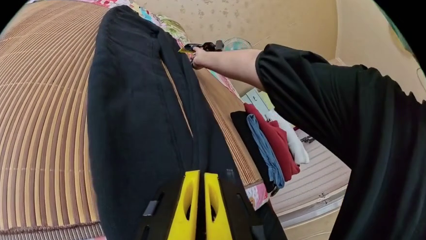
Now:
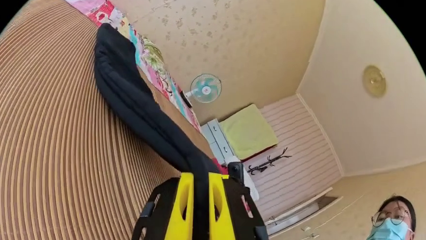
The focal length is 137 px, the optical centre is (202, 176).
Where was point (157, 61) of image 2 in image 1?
[177, 30]
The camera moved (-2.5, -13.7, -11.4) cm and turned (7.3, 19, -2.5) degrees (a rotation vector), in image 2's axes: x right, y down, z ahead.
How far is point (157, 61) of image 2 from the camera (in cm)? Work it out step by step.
Same point in image 1: (177, 30)
Lens distortion: too large to triangulate
Depth by eye ≈ 86.5 cm
